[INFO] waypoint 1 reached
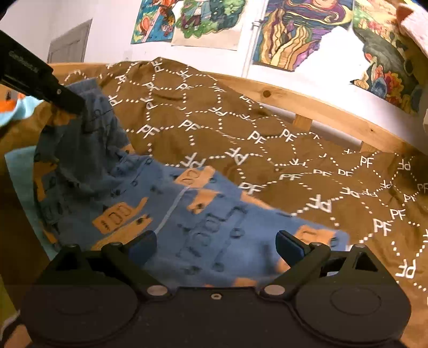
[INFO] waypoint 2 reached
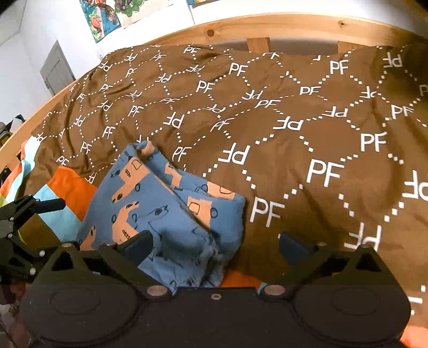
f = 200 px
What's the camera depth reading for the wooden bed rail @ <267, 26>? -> Depth: 29.3 cm.
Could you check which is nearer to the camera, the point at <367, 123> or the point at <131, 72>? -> The point at <367, 123>.
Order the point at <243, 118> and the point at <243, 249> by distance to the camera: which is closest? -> It looks like the point at <243, 249> is nearer.
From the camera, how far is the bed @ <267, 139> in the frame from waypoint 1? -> About 39.7 cm from the camera.
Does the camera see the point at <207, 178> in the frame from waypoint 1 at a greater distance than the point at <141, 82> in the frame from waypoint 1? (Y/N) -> N
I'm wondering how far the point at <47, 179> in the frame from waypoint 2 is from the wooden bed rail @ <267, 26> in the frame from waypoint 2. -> My estimate is 56.5 cm.
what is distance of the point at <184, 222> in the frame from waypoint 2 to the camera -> Approximately 17.9 cm.
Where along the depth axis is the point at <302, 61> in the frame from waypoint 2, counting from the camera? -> Approximately 28.5 cm.
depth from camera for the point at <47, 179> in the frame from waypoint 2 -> Approximately 32.9 cm.
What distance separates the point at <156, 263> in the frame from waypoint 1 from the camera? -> Its depth is about 16.3 cm.
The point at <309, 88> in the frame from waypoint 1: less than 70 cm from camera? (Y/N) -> Y
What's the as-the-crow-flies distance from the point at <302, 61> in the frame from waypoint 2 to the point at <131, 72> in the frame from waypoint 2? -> Close to 37.1 cm.
